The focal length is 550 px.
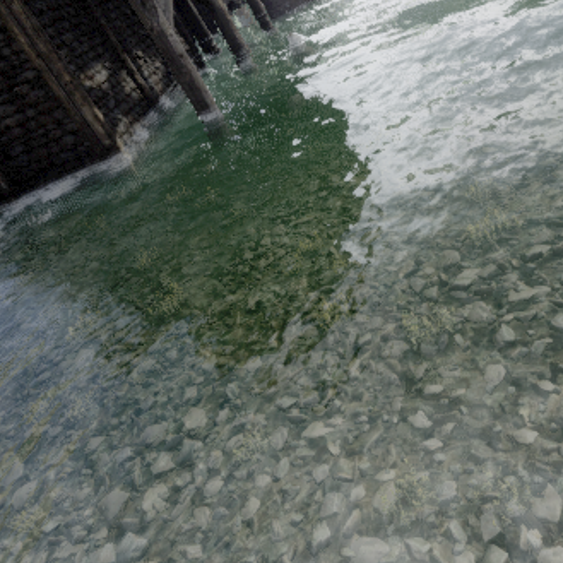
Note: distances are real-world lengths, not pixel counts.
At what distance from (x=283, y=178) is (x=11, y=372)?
4.43 m

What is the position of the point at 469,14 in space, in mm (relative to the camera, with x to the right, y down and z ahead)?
(4158, -5916, 11175)

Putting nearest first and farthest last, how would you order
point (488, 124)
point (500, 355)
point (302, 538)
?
point (302, 538) < point (500, 355) < point (488, 124)

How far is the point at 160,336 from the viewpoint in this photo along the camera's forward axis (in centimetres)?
644

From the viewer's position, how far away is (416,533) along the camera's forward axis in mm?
3398

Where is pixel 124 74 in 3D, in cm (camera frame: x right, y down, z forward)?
(-373, -505, 1331)

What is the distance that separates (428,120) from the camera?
788 centimetres

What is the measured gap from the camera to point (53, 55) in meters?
11.0

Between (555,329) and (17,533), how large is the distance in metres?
4.62

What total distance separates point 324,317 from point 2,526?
3.21m

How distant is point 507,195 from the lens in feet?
18.2

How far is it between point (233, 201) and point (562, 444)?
609 cm

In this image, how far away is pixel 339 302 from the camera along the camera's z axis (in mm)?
5454

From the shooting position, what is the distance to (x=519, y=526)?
10.3 feet

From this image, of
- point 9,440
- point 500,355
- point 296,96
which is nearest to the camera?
point 500,355

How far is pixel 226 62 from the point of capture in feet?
55.9

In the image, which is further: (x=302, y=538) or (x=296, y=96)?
(x=296, y=96)

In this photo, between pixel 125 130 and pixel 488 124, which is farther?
pixel 125 130

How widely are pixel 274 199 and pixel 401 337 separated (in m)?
3.94

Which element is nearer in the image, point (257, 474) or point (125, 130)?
point (257, 474)

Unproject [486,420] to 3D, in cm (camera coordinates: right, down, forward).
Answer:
(142, 94, 372)

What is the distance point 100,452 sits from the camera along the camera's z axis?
17.3 feet

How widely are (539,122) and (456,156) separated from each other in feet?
3.68
